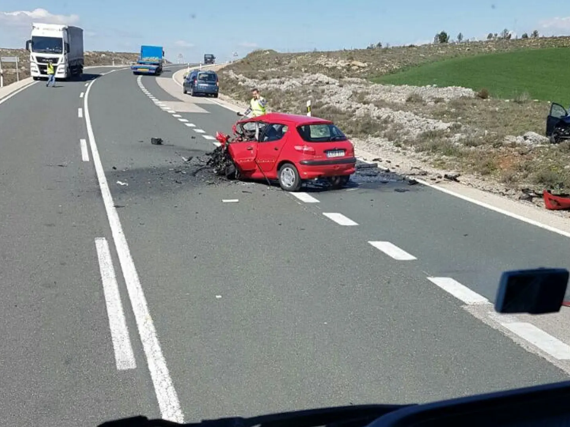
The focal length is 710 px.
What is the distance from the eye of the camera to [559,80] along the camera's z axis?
49.7 metres

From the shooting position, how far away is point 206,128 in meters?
26.7

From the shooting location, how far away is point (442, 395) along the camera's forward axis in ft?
16.8

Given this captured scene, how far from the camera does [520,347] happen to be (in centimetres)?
616

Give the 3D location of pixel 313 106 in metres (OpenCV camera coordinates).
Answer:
(1.36, -5.08, 33.38)

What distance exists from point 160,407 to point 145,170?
1214 centimetres

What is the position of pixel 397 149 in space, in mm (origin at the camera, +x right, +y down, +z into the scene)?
(3421, -1943, 21386)

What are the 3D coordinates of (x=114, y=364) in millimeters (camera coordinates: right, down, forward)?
(-1371, 1213, 5726)

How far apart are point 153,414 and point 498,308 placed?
2576 mm

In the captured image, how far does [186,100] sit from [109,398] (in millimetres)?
37678

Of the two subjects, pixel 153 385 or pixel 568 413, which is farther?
pixel 153 385

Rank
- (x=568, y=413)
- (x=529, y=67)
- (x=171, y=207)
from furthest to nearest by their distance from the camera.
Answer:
(x=529, y=67) → (x=171, y=207) → (x=568, y=413)

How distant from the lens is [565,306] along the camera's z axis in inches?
289

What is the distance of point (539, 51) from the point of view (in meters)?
72.7

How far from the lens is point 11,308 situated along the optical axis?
7.03 metres

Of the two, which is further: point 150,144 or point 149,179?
point 150,144

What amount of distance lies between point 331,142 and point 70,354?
30.4 feet

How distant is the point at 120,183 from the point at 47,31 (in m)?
37.5

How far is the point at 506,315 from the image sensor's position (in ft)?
23.0

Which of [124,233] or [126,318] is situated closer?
[126,318]

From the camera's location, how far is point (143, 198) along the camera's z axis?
13.3 m

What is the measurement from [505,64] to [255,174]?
168ft

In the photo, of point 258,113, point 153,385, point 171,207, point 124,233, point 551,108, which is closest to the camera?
point 153,385
